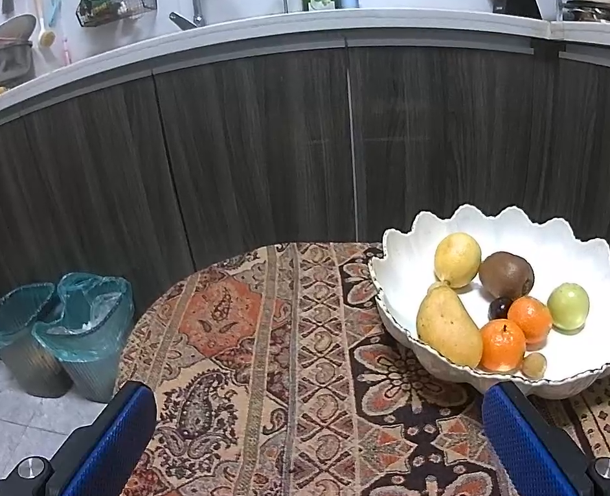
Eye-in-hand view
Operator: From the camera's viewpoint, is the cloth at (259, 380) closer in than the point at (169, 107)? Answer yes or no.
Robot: Yes.
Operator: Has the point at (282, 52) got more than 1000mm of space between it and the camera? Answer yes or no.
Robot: No.
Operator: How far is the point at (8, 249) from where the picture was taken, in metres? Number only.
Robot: 0.967
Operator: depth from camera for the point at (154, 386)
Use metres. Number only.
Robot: 0.338
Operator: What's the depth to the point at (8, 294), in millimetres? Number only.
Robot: 974
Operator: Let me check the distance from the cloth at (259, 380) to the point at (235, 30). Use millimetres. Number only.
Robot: 635
